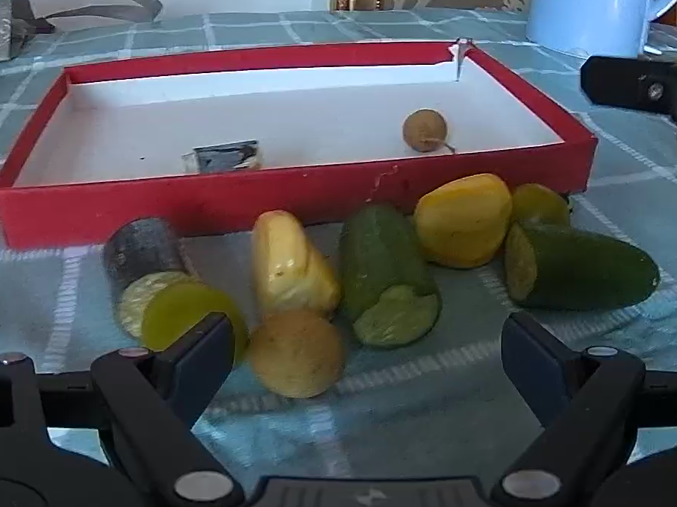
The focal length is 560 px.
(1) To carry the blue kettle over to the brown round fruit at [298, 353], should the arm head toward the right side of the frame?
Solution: No
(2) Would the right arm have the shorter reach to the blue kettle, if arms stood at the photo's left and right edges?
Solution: Yes
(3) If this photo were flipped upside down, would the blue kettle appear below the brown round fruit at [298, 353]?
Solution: Yes
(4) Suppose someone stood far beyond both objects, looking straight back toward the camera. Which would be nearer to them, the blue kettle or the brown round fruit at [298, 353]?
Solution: The blue kettle
